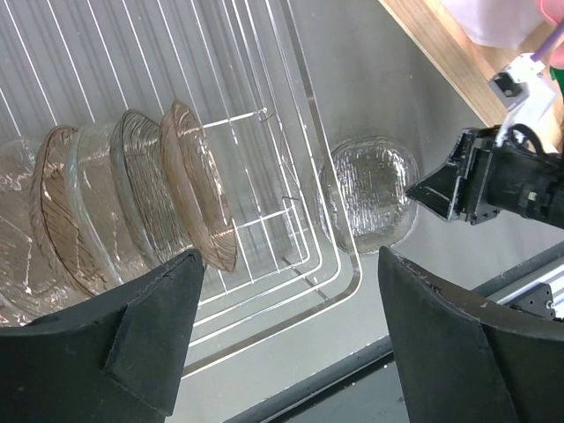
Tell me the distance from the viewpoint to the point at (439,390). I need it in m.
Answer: 0.087 meters.
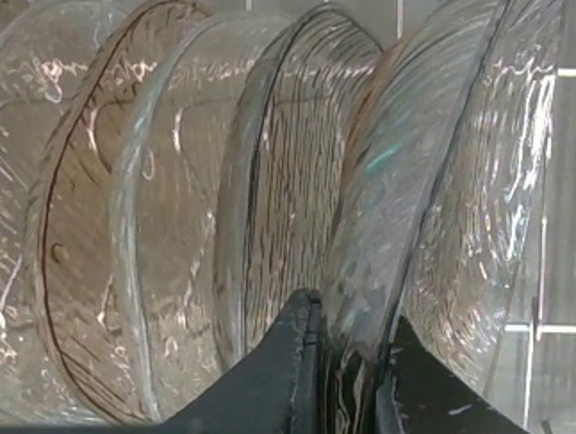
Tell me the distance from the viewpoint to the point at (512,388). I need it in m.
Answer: 0.325 meters.
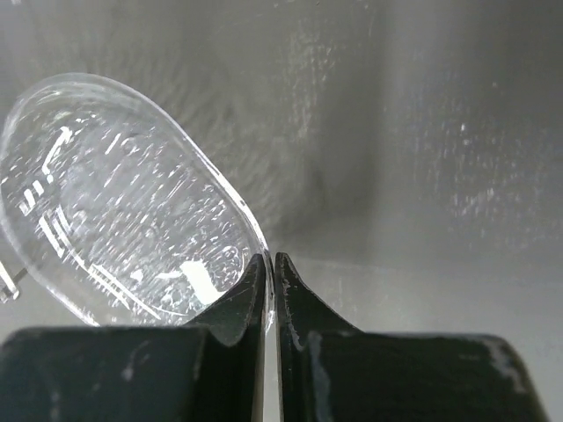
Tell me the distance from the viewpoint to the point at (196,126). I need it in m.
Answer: 0.141 meters.
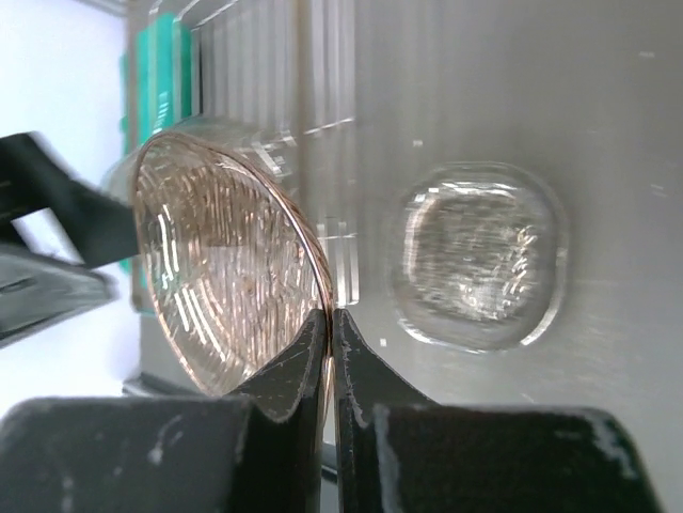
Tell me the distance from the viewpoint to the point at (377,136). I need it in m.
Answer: 0.399 meters.
